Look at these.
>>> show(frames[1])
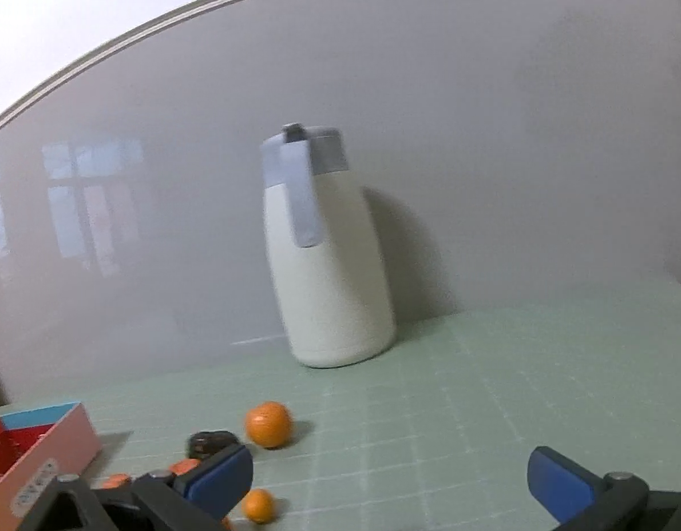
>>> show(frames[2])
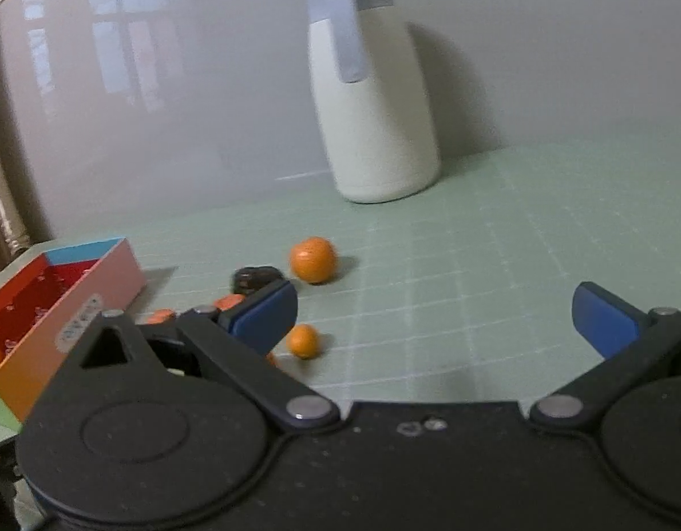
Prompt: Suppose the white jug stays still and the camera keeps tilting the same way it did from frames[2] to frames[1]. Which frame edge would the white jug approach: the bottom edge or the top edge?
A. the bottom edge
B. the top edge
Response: A

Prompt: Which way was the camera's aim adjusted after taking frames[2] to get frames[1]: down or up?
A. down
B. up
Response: B

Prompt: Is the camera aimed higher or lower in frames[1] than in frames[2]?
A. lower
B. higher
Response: B

